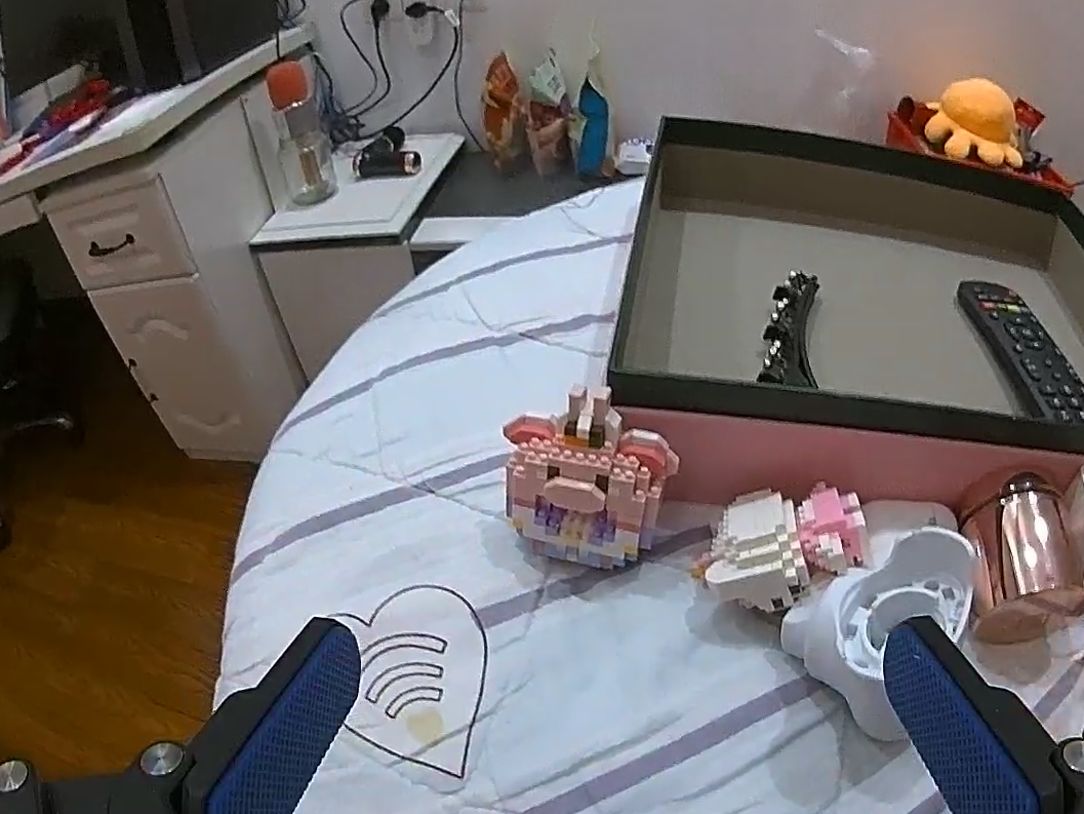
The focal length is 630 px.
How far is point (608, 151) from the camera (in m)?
1.050
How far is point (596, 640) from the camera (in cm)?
19.9
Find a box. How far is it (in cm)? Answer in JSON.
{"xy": [914, 415], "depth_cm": 19.4}
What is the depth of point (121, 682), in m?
0.823
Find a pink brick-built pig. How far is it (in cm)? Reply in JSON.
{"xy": [583, 479], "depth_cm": 19.7}
